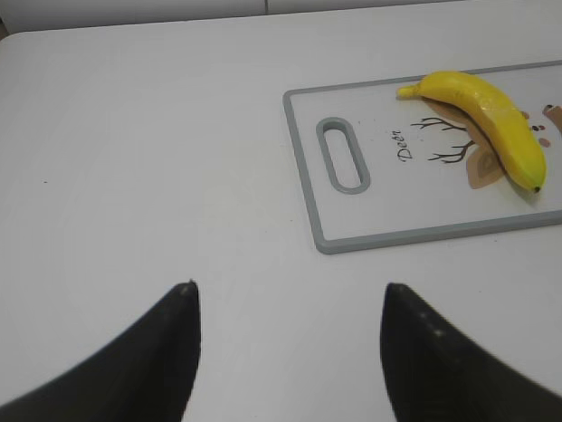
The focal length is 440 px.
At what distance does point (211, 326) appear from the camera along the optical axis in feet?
1.17

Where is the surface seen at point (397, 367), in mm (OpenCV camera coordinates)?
(30, 40, 116)

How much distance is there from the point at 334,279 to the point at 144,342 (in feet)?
0.99

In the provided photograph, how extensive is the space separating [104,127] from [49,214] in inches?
4.95

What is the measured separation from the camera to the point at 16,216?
1.409 ft

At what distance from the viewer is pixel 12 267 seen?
39.4 centimetres

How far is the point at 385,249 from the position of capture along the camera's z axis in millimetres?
397

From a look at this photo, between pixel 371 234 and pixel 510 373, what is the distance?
0.32m

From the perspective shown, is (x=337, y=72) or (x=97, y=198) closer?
(x=97, y=198)

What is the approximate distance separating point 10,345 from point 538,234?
45.2cm

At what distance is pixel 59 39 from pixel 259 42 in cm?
28.3

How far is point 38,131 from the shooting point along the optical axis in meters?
0.51

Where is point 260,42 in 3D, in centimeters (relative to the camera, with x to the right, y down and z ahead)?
(-2.8, -23.1, 60.5)

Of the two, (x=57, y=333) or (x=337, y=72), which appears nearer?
(x=57, y=333)

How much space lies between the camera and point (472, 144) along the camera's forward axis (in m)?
0.46

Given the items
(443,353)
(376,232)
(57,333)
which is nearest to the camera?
(443,353)

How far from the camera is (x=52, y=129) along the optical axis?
506 millimetres

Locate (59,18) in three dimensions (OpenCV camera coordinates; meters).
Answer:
(-0.330, -0.286, 0.661)

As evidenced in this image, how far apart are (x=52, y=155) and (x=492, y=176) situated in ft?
1.50

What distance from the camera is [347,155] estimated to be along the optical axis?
0.47 meters

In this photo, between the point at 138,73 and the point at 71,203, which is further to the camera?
the point at 138,73

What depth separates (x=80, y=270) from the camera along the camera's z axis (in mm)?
391

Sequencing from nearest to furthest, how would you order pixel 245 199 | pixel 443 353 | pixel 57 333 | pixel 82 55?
pixel 443 353
pixel 57 333
pixel 245 199
pixel 82 55
